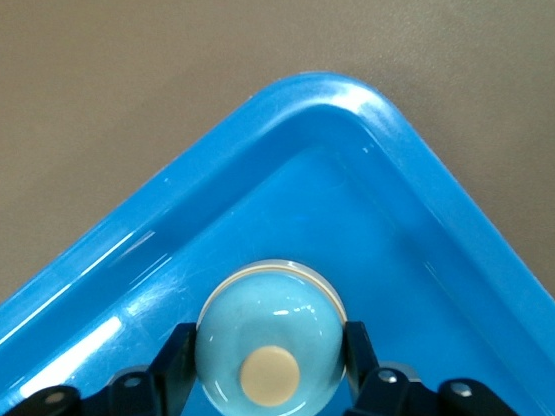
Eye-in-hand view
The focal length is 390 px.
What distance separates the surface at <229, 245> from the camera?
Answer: 0.17 m
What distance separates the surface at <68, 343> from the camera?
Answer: 0.18 m
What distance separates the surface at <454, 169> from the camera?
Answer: 0.17 m
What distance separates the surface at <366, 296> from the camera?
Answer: 0.17 m
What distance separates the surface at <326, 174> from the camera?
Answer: 0.17 m
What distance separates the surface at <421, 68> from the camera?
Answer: 0.17 m
